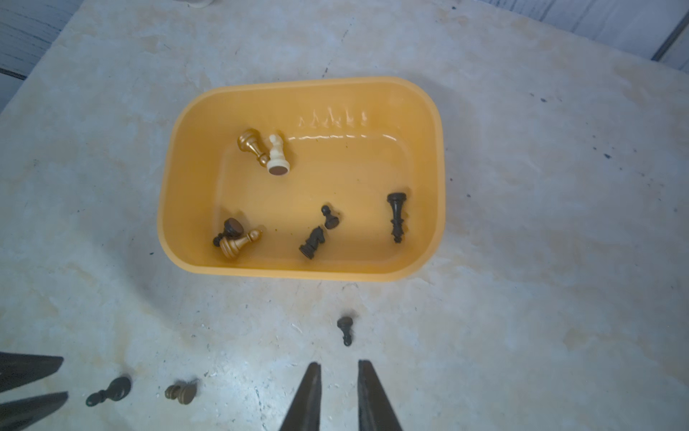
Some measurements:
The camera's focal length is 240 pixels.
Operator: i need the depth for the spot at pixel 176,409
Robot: Approximately 24.7 cm.
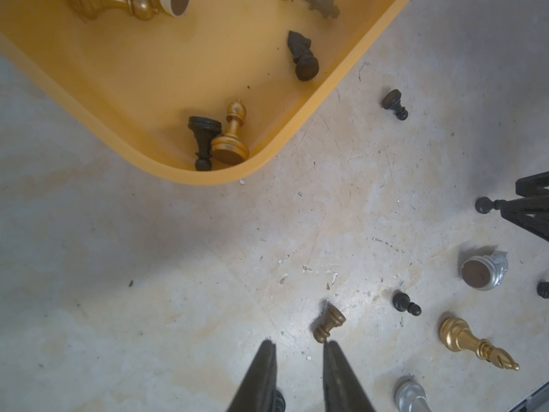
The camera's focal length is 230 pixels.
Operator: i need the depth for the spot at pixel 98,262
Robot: Approximately 15.7 cm.
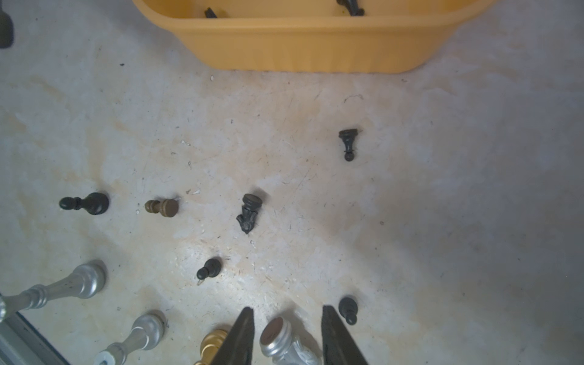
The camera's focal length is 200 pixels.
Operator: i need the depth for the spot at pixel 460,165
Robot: Approximately 16.6 cm.
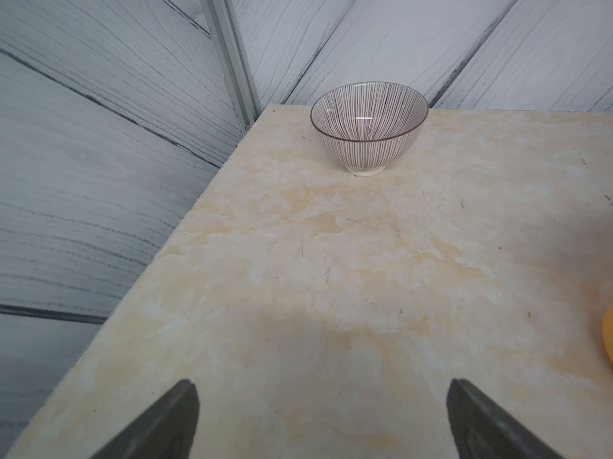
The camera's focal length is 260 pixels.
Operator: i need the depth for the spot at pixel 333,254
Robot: Approximately 22.0 cm.
